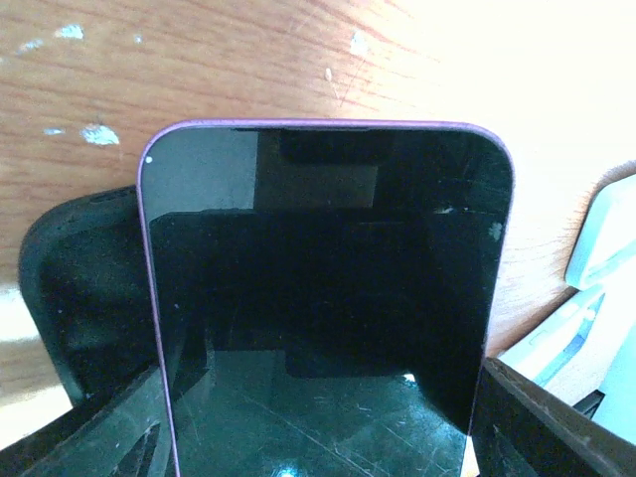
1. On which side of the white fleck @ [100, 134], right or left as the camera sees it, should a brace go so it doesn't tip when the gripper pulls it sideways?
Right
2. If the arm picks up the white fleck and sets it down on the phone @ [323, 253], is its sideways motion in the image rightward?
Yes
